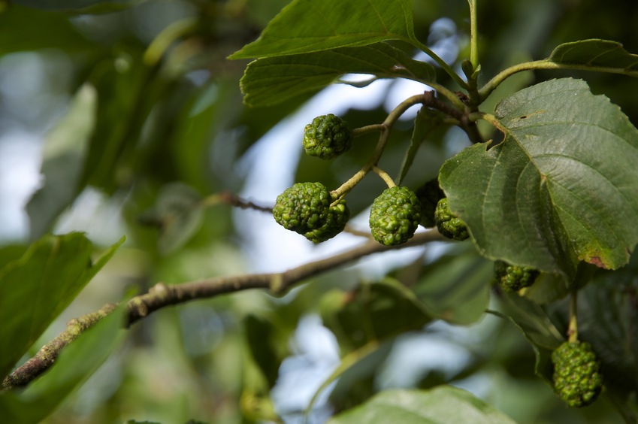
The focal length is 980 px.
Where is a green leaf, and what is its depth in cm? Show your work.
Position in the image: (325, 71)
Endpoints: (240, 82), (429, 64)
Span in the image = √((429 - 240)² + (82 - 64)²) = 190 px
Physical span ≈ 5.2 cm
Depth = focal length × physical span / span in the image = 980 × 5.2 / 190 = 26.8 cm
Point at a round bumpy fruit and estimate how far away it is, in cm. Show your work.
Position in the image: (576, 374)
Endpoints: (569, 342), (583, 405)
Span in the image = √((583 - 569)² + (405 - 342)²) = 65 px
Physical span ≈ 1.8 cm
Depth = focal length × physical span / span in the image = 980 × 1.8 / 65 = 27.1 cm
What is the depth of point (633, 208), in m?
0.24
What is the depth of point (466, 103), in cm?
26.5
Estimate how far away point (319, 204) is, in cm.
24.7
